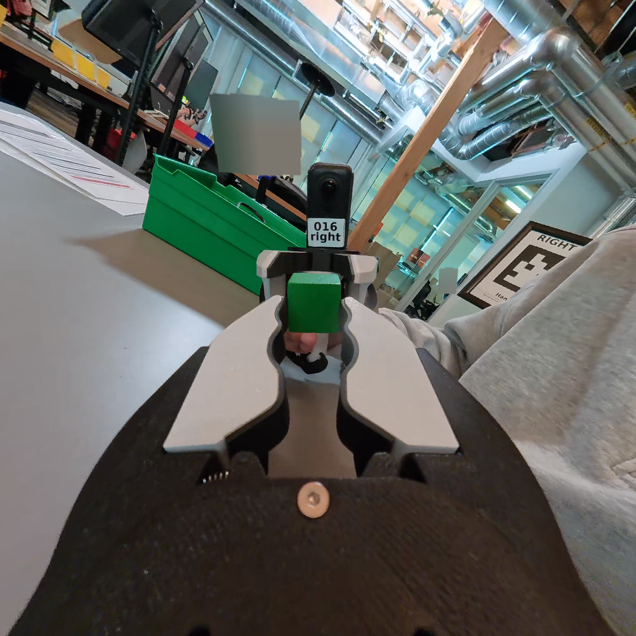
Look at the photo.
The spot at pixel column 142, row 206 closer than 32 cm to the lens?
no
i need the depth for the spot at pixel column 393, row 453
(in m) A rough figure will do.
about 0.06 m
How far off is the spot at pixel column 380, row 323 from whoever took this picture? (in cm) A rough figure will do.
about 11 cm
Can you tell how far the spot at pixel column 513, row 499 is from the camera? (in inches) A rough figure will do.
about 2 in
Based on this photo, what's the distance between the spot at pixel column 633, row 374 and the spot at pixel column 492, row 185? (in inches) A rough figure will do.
about 167 in
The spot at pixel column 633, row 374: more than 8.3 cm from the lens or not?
yes
